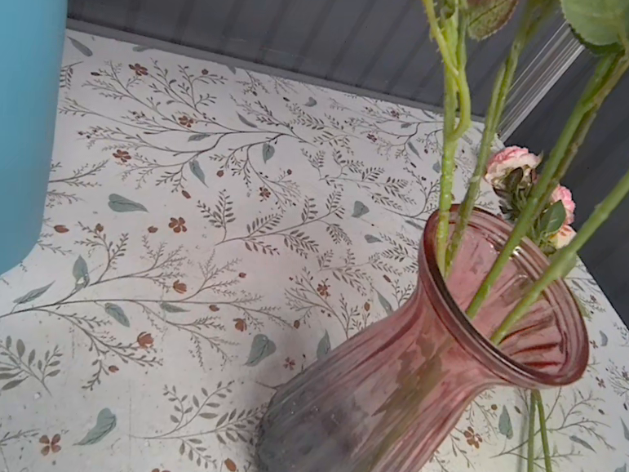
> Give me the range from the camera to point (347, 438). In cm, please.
31.7 centimetres
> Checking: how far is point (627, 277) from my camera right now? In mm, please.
797 millimetres
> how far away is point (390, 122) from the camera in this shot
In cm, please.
76.8 centimetres
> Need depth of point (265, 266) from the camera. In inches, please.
19.6 inches
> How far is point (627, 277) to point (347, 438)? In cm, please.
65.6 centimetres
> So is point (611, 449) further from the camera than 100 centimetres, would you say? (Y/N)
N
